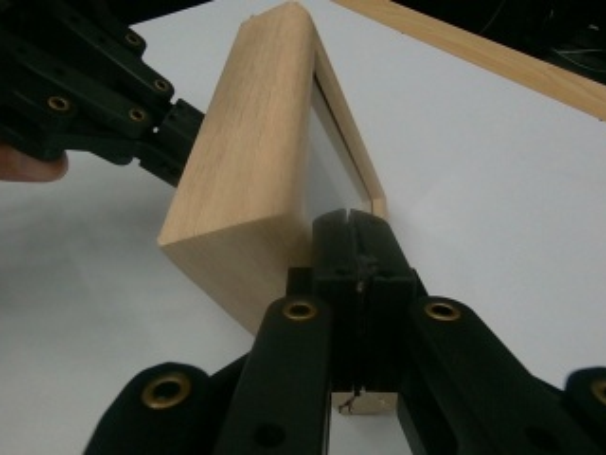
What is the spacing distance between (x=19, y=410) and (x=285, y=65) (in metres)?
0.18

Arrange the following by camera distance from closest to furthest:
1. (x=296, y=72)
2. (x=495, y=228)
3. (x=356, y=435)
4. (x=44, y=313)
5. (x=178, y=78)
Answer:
(x=296, y=72)
(x=356, y=435)
(x=44, y=313)
(x=495, y=228)
(x=178, y=78)

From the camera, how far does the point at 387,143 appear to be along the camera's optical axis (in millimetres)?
297

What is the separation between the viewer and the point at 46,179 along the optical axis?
0.13 meters

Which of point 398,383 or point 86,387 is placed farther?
point 86,387

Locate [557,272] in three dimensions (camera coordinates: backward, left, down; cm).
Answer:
(-21.9, -13.7, 2.4)

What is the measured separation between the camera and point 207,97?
0.34m

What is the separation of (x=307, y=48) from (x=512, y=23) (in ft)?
4.97

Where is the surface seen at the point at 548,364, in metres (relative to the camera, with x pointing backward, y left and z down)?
(-0.185, -0.112, 0.062)

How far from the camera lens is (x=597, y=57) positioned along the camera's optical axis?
159.1cm

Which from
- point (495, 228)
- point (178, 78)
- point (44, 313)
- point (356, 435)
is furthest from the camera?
point (178, 78)

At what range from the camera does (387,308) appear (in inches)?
3.01

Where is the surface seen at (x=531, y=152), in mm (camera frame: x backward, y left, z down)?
(-286, -160, -53)

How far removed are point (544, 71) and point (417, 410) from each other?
44.0 cm

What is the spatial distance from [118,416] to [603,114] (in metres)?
0.43

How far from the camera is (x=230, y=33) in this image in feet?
1.39

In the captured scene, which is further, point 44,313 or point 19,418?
point 44,313

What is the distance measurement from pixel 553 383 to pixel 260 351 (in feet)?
0.57

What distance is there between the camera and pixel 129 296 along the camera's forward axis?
0.704 ft

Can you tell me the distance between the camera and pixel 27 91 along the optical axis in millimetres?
110

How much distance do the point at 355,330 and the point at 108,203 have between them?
0.748ft

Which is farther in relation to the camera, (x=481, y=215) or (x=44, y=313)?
(x=481, y=215)

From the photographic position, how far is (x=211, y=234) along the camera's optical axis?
0.08 m
